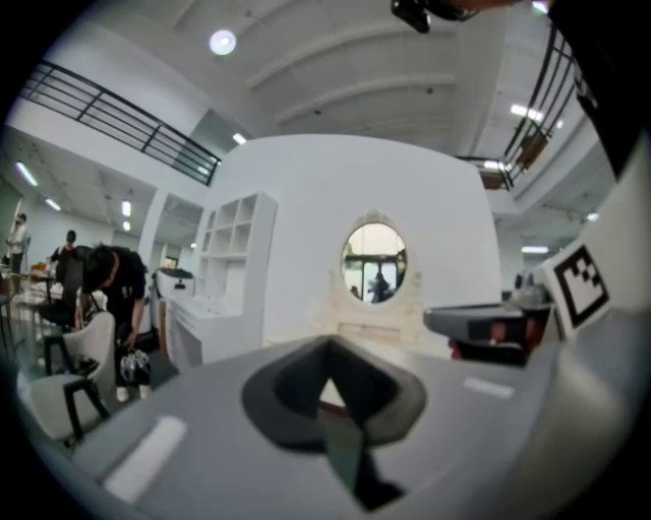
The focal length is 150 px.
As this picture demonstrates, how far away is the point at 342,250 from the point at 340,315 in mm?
456

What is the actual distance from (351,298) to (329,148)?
1.494m

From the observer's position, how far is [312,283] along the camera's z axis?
1159 millimetres

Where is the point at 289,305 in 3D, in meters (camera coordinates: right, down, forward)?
(-0.302, 0.373, 1.213)

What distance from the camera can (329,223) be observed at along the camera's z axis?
1.206 metres

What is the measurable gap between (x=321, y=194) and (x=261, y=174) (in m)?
1.095

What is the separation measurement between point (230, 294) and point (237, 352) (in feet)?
2.522

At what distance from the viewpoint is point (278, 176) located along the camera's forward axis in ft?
5.327

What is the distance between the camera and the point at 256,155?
1.985m

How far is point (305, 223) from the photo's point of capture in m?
1.304

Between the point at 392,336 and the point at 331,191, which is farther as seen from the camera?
the point at 331,191

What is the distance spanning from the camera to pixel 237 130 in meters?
3.219

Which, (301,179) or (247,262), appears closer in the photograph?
(247,262)

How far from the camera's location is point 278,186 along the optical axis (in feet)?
5.171

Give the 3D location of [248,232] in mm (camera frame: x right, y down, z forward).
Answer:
(-737, -267, 1355)

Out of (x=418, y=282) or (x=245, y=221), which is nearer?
(x=418, y=282)

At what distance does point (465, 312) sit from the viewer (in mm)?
108

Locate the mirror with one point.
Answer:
[375,263]
